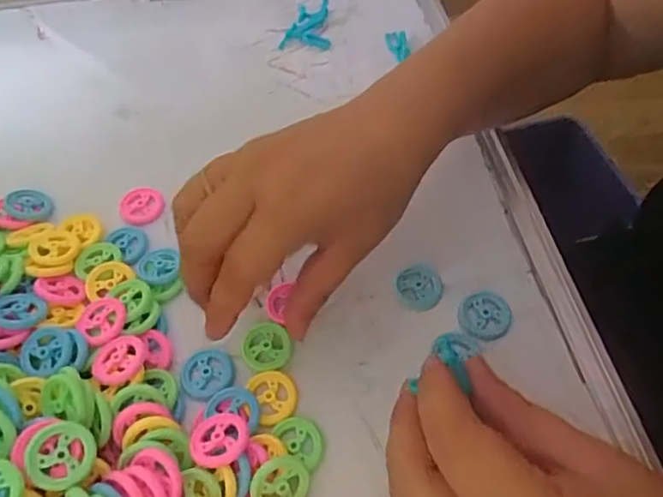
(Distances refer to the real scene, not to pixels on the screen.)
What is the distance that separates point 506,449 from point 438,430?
23 millimetres

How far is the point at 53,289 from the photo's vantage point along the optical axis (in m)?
0.332

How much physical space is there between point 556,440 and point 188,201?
196 millimetres

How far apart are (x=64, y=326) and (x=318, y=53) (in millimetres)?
299

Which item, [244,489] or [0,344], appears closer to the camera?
[244,489]

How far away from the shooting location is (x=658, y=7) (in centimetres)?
36.9

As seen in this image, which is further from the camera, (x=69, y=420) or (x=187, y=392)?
(x=187, y=392)

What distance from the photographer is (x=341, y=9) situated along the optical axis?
0.505 m

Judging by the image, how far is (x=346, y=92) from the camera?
17.65 inches

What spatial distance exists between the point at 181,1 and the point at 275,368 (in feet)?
1.282

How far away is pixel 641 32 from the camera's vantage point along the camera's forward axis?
37.8cm

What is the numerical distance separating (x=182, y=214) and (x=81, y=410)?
0.108m

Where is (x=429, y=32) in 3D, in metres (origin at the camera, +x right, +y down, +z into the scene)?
(0.087, -0.193, 0.493)

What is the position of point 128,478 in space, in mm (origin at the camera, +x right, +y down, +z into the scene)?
(-97, 110, 264)

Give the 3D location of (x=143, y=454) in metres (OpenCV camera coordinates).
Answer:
(-0.091, 0.100, 0.268)

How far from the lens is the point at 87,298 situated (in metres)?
0.337

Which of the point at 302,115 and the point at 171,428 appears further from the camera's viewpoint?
the point at 302,115

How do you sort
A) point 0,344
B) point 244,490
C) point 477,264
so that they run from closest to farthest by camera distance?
point 244,490 < point 0,344 < point 477,264

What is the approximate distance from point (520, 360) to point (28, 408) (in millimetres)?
267

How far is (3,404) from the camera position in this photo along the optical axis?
26.7 centimetres

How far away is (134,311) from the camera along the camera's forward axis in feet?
1.064

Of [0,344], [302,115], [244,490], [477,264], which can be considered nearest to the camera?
[244,490]

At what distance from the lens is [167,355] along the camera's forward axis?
320 millimetres
